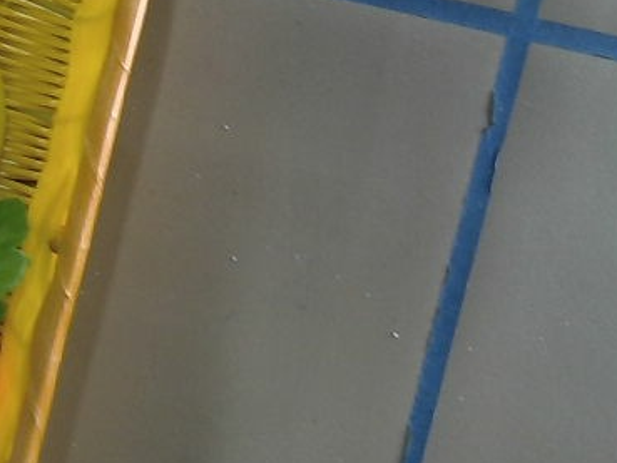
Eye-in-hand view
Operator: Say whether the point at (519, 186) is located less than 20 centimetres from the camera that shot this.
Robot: no
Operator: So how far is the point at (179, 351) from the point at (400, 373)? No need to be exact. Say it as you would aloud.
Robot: ten centimetres
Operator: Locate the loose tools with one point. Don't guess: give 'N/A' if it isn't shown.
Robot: N/A
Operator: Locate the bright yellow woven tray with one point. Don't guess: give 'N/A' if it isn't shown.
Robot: (101, 151)
